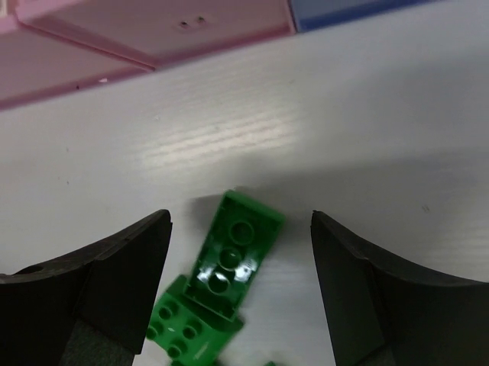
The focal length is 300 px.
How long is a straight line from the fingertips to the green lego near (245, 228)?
6 mm
